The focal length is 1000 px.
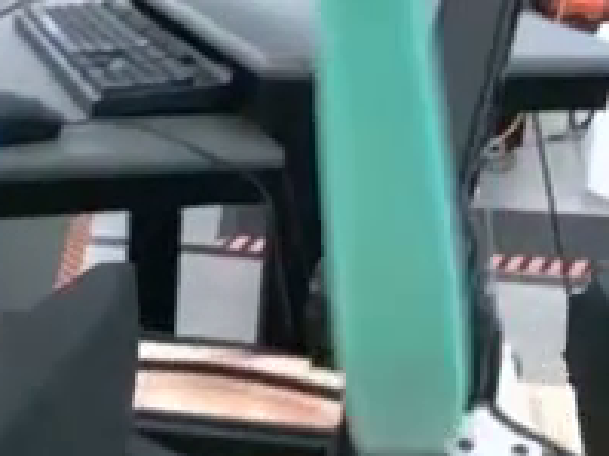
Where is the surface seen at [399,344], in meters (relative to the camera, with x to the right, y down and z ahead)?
(0.013, 0.015, 0.137)

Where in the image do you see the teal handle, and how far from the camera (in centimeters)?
(374, 108), 13.0 centimeters

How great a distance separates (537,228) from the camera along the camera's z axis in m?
3.330

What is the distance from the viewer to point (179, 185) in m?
0.873

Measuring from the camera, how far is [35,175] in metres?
0.815

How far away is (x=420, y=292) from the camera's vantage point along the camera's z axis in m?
0.135

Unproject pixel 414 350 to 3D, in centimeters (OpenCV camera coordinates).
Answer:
(1.5, 1.6, 13.7)

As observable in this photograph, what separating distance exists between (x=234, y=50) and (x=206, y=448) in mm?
495

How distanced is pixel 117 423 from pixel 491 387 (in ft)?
1.430

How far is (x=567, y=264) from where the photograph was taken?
10.126 ft

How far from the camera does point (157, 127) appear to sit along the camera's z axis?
0.929 meters

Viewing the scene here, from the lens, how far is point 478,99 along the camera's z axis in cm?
49.4

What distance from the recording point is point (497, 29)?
490 mm
